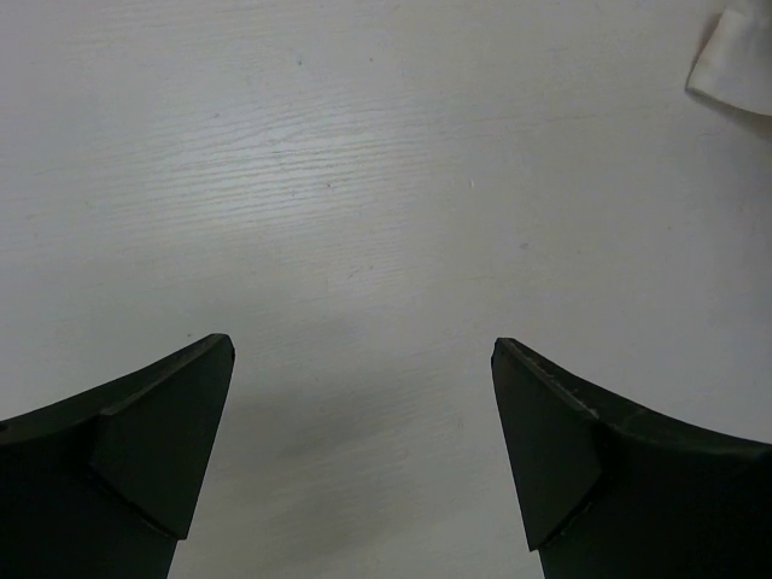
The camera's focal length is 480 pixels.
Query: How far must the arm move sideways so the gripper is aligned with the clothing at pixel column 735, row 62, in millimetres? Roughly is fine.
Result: right by 258
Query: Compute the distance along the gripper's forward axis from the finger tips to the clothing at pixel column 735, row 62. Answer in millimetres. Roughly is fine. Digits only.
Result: 259
